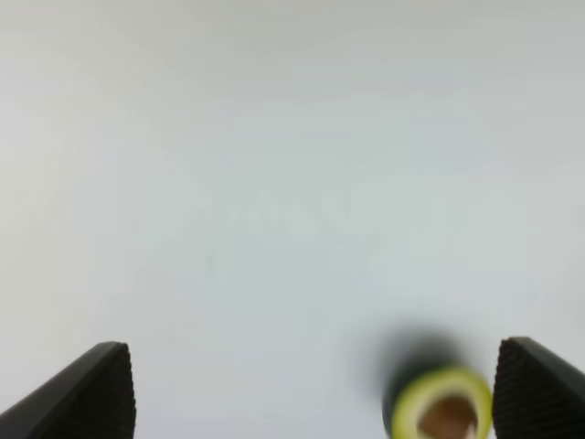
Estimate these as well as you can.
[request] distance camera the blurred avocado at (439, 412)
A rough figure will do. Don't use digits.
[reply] two hundred ninety-eight millimetres
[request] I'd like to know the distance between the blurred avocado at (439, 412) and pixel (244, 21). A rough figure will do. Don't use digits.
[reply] two hundred twenty millimetres
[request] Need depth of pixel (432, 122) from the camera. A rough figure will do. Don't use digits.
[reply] two hundred seventy-six millimetres
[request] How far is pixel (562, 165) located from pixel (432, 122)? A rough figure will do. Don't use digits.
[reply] seventy-eight millimetres
